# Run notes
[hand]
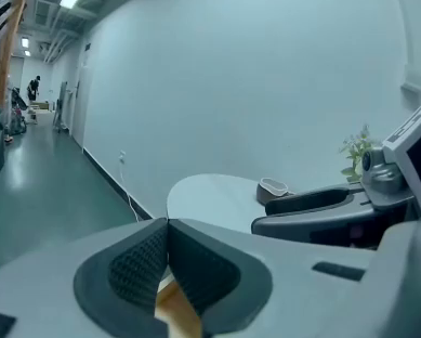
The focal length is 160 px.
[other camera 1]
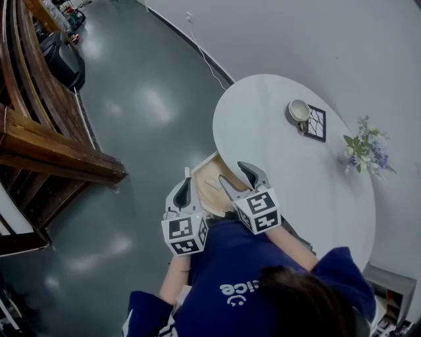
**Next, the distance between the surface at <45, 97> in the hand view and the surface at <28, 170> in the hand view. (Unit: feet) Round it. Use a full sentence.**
Between the surface at <45, 97> in the hand view and the surface at <28, 170> in the hand view, the distance is 10 feet.

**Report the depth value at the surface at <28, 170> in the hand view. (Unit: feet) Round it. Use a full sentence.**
As far as I can tell, the surface at <28, 170> in the hand view is 4 feet from the camera.

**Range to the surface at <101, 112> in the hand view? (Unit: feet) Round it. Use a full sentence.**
From the lens, the surface at <101, 112> in the hand view is about 5 feet away.

